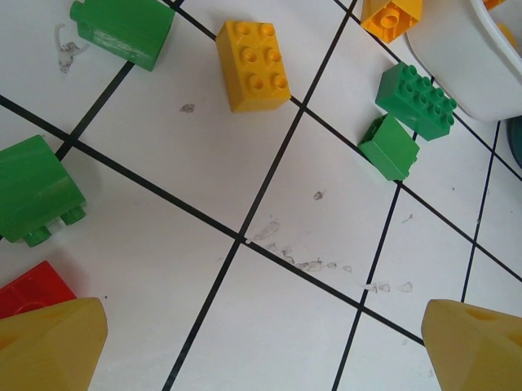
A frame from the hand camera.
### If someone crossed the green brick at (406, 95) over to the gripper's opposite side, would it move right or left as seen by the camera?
left

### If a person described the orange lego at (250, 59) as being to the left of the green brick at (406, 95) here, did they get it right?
yes

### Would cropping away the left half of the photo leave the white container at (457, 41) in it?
yes

